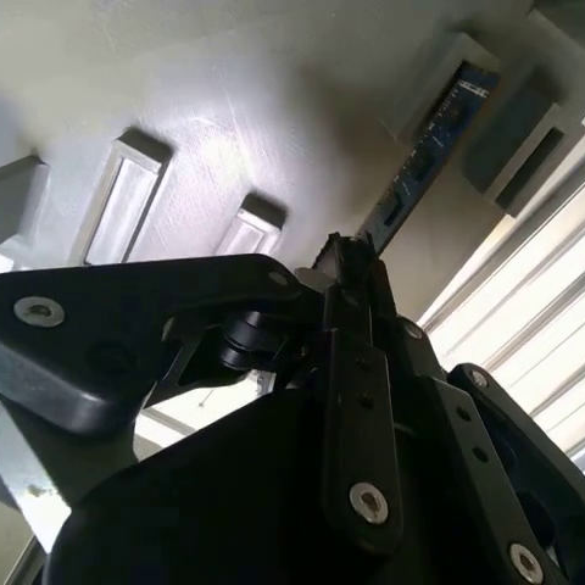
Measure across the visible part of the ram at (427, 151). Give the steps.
Actual size ~ 5.8 cm
Endpoints: (371, 239), (482, 68)
Apparent size = sqrt((482 - 371)**2 + (239 - 68)**2) = 204 px
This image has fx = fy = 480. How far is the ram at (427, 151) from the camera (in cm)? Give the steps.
Distance = focal length * actual size / apparent size = 480 * 5.8 / 204 = 13.6 cm
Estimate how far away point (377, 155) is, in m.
0.175
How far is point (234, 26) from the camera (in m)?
0.154
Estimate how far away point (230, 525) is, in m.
0.061
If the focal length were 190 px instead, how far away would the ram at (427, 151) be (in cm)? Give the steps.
Distance = focal length * actual size / apparent size = 190 * 5.8 / 204 = 5.4 cm
